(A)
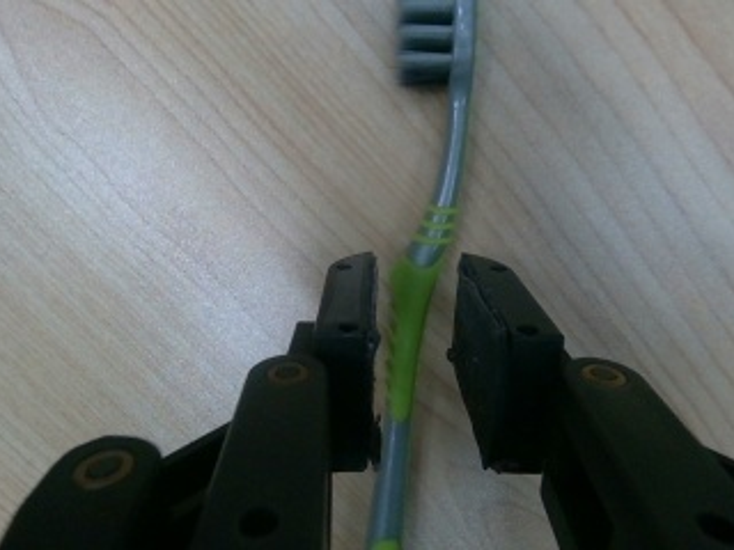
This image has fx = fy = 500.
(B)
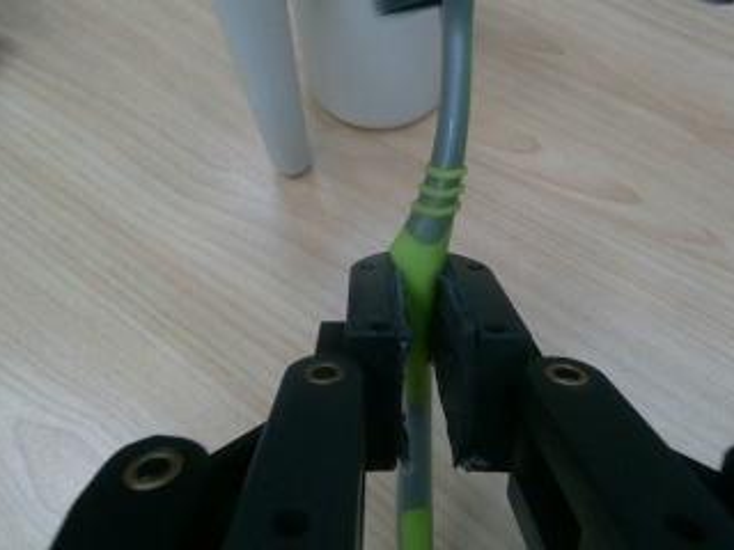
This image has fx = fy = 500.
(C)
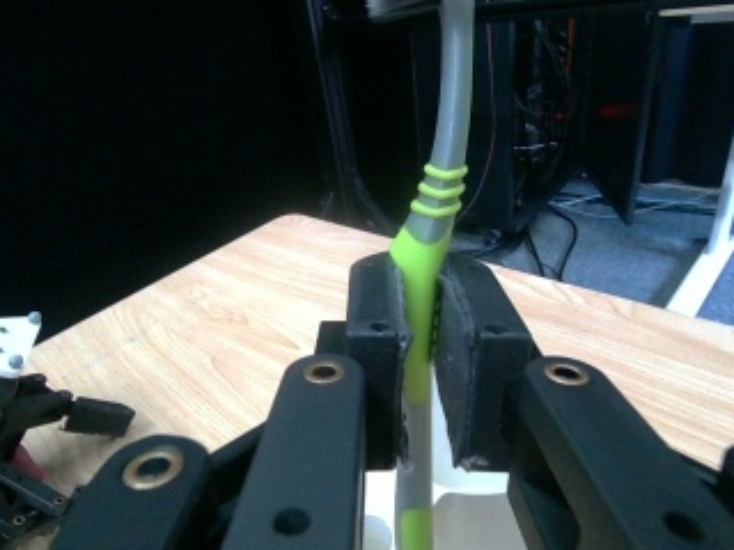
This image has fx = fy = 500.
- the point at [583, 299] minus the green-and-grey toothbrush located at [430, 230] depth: 13.0 inches
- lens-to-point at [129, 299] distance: 21.4 inches
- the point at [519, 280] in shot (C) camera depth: 18.3 inches
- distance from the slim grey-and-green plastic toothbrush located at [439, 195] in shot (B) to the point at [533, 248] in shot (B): 5.2 inches
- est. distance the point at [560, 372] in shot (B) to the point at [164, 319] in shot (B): 6.6 inches
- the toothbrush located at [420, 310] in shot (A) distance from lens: 4.5 inches
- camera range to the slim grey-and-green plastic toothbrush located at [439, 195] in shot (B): 3.6 inches
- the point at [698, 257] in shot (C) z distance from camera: 59.3 inches
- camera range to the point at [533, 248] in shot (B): 8.3 inches
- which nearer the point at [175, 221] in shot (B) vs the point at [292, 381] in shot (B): the point at [292, 381] in shot (B)
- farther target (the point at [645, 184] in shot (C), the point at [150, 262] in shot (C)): the point at [645, 184] in shot (C)
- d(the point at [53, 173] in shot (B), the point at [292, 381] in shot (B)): 8.6 inches
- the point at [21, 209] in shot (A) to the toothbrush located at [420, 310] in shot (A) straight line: 3.9 inches
